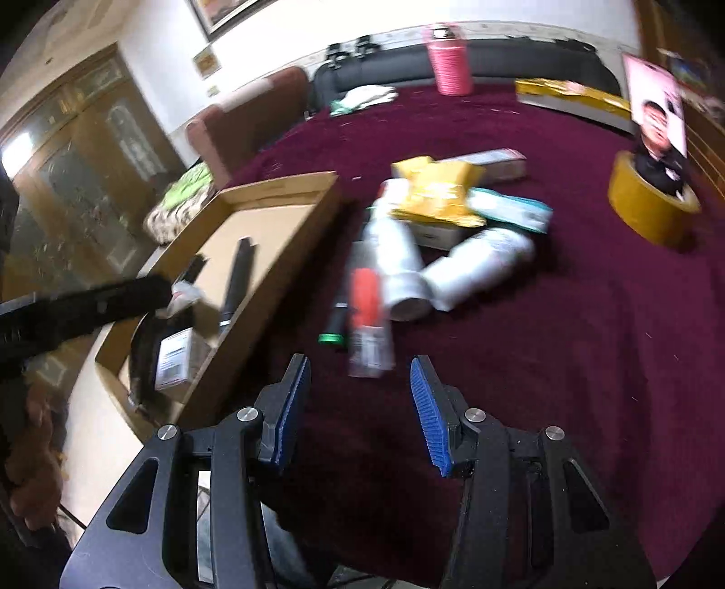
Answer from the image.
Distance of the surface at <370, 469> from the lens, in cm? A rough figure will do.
about 13cm
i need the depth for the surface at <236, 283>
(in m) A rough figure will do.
about 0.24m
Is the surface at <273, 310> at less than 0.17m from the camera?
no
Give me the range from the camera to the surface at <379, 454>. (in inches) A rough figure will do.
about 5in
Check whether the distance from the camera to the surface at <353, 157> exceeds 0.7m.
no
